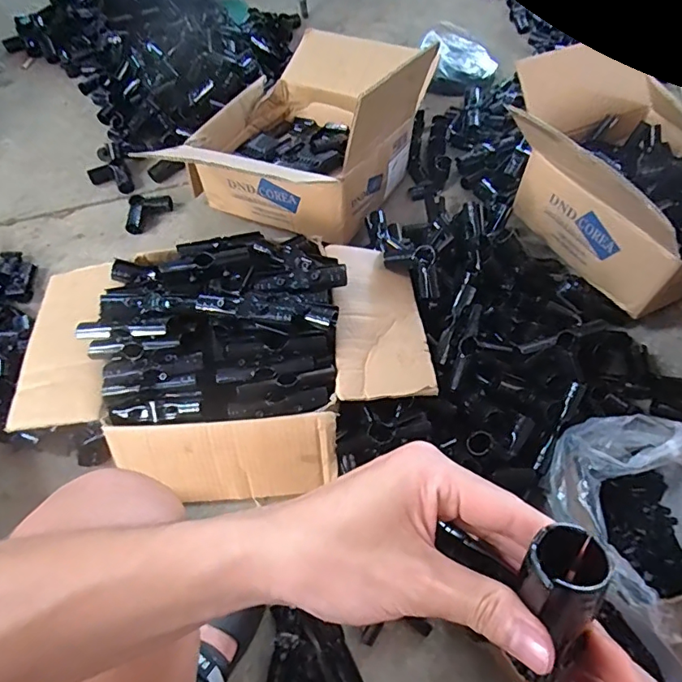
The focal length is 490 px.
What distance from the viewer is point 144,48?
117.5cm

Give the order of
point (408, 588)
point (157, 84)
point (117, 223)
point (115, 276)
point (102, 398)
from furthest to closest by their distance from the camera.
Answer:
point (157, 84), point (117, 223), point (115, 276), point (102, 398), point (408, 588)

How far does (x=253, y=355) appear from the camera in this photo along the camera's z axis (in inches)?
25.75

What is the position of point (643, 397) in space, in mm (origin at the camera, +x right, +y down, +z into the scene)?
(474, 89, 776)

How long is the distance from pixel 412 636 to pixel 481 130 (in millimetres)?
964

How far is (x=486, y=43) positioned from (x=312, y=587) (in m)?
1.43

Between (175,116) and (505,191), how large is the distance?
27.66 inches

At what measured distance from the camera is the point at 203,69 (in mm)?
1043

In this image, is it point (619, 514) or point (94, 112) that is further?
point (94, 112)

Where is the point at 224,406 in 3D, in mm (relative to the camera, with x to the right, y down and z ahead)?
(-152, 85, 646)

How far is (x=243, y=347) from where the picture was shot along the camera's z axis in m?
0.66

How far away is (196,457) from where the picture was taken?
661 millimetres

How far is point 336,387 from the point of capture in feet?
2.17

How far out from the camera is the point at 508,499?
21.6 centimetres

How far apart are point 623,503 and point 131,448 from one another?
66.9 centimetres

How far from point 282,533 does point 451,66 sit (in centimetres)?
120.3

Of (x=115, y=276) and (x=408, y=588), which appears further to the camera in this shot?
(x=115, y=276)

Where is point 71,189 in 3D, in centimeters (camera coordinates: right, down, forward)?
(-59.6, -33.5, 109.4)

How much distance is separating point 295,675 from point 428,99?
111.2cm

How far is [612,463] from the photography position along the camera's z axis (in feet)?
2.00

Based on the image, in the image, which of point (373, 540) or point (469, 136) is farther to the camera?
point (469, 136)

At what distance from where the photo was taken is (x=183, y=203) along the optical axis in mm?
985

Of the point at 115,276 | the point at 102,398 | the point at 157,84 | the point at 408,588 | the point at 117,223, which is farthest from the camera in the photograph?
the point at 157,84
